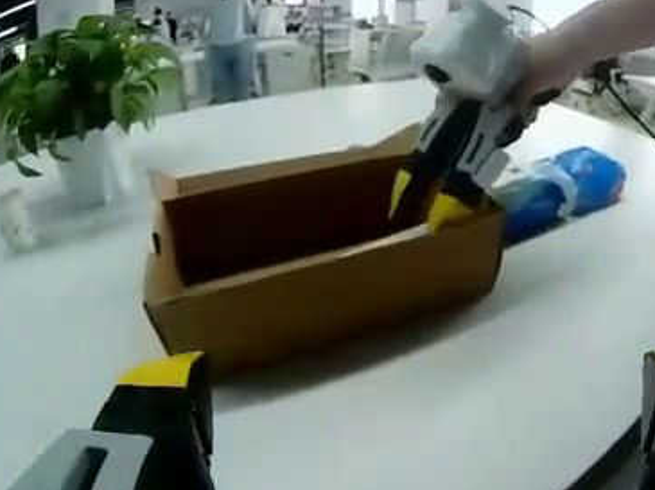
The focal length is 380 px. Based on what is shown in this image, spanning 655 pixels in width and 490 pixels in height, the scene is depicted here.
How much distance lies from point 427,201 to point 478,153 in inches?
2.91

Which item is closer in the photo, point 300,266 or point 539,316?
point 300,266

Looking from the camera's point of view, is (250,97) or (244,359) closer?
(244,359)

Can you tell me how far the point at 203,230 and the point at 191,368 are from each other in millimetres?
292

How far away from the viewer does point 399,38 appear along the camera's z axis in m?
2.550

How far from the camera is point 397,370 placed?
11.04 inches

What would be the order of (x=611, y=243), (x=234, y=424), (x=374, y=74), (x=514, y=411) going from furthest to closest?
(x=374, y=74) → (x=611, y=243) → (x=234, y=424) → (x=514, y=411)

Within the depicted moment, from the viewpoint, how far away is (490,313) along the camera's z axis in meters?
0.315

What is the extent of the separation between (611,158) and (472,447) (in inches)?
18.31

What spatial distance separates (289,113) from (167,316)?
784mm

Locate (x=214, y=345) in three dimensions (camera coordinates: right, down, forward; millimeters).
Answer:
(-86, 74, 267)

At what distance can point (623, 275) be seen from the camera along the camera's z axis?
1.038 ft

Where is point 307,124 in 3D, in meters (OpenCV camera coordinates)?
(-0.051, -0.267, 0.832)

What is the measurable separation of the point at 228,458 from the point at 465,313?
232 millimetres

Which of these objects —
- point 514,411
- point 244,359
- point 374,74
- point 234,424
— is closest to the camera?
point 514,411

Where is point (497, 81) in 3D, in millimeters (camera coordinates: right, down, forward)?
(122, -121, 241)

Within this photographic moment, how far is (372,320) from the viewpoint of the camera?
30.2cm

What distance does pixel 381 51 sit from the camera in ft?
8.349

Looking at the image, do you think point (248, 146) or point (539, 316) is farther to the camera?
point (248, 146)

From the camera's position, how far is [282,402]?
267 millimetres

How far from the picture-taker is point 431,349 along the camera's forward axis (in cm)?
29.2

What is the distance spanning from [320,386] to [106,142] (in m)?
0.505

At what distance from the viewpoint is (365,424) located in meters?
0.245
